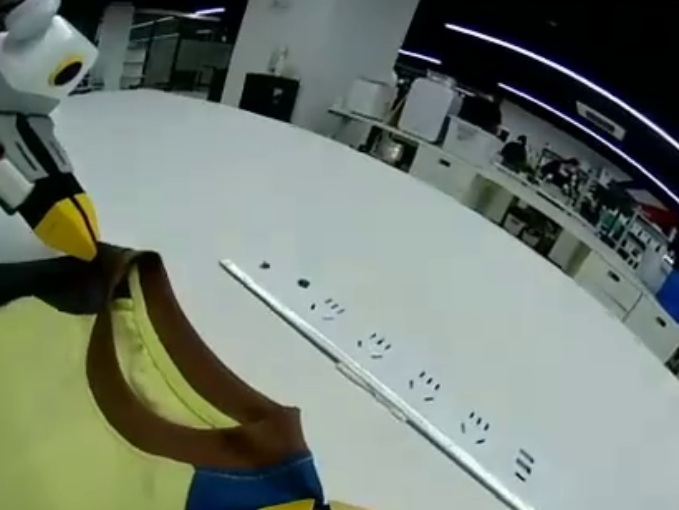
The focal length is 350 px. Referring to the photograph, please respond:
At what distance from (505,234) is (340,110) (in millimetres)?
1919

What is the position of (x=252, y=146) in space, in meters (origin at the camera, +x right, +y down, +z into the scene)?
(-0.157, -0.211, 0.626)

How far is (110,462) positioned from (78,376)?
0.052 meters

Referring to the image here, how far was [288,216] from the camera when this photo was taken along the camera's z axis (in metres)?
0.374

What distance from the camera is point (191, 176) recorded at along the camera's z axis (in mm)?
410

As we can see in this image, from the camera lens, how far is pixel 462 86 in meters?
5.093

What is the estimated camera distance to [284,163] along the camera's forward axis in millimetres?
567

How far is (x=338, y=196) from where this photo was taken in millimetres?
491

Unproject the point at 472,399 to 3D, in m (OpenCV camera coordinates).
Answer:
(0.092, 0.093, 0.210)

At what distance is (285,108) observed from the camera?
2.255m

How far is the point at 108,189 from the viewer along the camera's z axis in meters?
0.325

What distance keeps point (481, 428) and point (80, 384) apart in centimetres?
23.1

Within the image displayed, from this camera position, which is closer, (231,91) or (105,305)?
(105,305)

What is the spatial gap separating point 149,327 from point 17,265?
13.7 centimetres

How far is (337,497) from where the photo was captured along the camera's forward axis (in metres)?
0.125

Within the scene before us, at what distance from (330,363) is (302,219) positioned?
0.685ft

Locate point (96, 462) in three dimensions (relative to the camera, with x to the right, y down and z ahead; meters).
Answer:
(-0.098, 0.077, 0.096)

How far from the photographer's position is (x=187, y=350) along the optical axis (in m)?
0.163

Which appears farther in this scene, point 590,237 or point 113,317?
point 590,237

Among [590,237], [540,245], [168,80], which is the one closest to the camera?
[590,237]

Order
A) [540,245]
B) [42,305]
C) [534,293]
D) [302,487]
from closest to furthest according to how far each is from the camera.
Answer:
[302,487]
[42,305]
[534,293]
[540,245]

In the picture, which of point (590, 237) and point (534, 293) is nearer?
point (534, 293)

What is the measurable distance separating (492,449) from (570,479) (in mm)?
78
